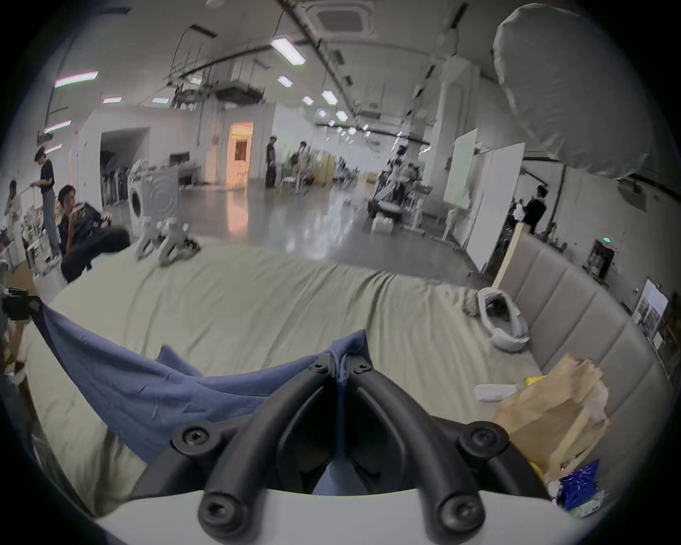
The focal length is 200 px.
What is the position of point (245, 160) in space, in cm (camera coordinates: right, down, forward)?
(-339.4, -402.0, 599.3)

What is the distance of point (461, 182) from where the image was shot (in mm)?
2981

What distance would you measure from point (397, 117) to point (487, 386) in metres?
7.780

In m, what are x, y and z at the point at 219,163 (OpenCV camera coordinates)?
(-4.441, -3.992, 5.815)

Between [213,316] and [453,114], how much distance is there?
6.542m

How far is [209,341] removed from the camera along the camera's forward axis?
42.1cm

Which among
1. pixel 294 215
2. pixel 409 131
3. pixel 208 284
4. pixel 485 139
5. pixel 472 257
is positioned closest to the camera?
pixel 208 284

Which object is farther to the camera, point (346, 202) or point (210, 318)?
point (346, 202)

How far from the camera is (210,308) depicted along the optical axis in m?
0.517

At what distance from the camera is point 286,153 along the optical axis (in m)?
5.927

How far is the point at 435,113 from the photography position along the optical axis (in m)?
4.680

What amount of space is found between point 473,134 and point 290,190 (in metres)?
4.645

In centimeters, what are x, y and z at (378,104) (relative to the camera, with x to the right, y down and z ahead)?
(134.0, -589.3, 535.9)

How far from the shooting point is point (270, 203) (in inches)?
162.20

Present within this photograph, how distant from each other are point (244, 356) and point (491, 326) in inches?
29.92

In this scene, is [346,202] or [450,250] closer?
[450,250]

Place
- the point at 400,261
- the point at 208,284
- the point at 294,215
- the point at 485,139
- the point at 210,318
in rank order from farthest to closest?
the point at 485,139, the point at 294,215, the point at 400,261, the point at 208,284, the point at 210,318

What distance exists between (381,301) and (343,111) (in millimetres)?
7535

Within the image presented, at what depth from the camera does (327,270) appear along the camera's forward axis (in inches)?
32.66

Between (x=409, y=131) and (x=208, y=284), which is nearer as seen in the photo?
(x=208, y=284)

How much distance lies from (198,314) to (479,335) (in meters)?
0.904

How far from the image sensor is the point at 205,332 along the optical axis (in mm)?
439

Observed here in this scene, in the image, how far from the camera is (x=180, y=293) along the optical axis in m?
0.537
